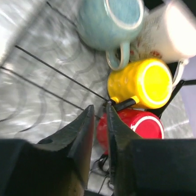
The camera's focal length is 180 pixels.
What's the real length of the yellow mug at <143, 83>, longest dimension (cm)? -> 12 cm
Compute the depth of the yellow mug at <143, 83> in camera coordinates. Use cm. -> 27 cm
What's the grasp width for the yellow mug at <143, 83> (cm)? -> 8 cm
